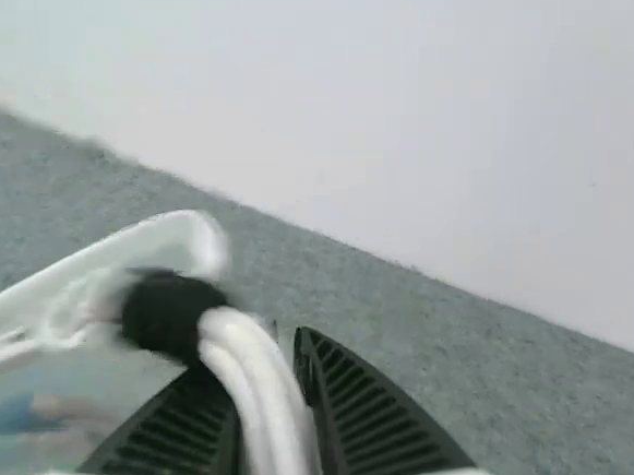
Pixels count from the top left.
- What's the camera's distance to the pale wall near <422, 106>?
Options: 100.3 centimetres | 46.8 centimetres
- 46.8 centimetres
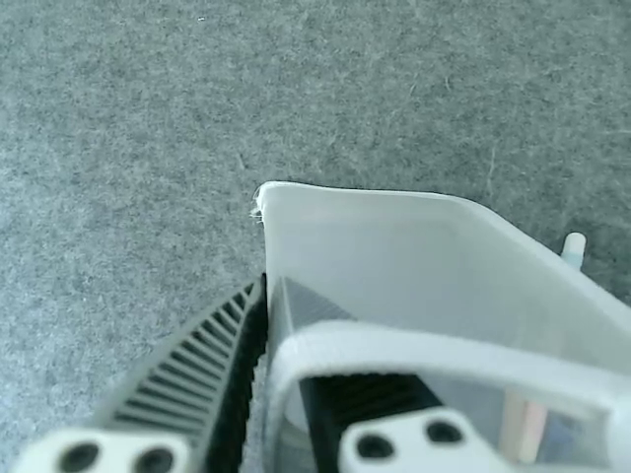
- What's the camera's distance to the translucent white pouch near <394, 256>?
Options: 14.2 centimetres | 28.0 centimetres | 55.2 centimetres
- 28.0 centimetres
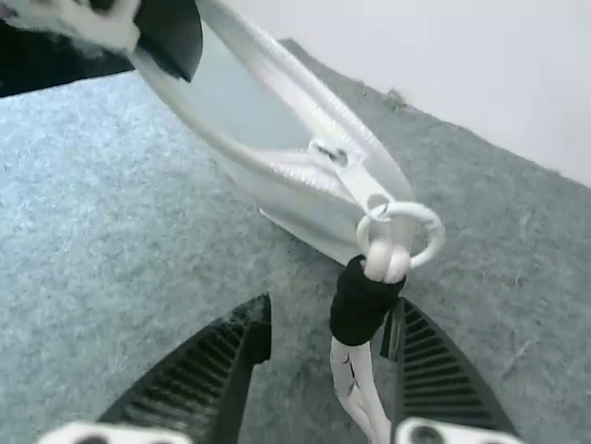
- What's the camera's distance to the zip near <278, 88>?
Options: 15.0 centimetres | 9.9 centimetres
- 15.0 centimetres
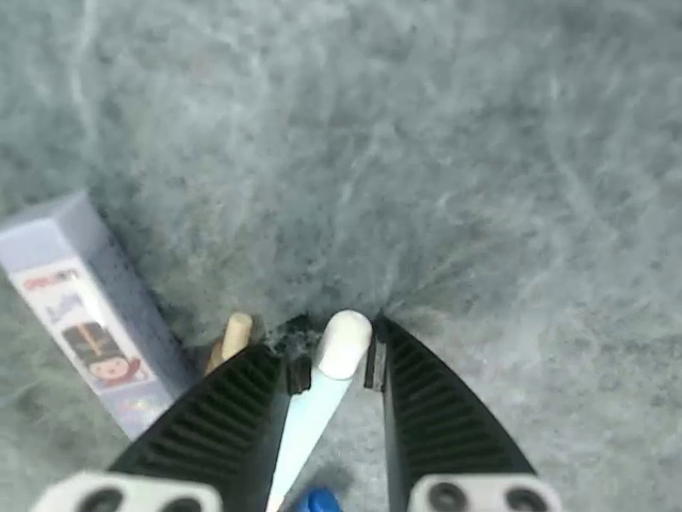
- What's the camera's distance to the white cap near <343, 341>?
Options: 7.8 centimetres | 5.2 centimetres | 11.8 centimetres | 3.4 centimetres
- 11.8 centimetres
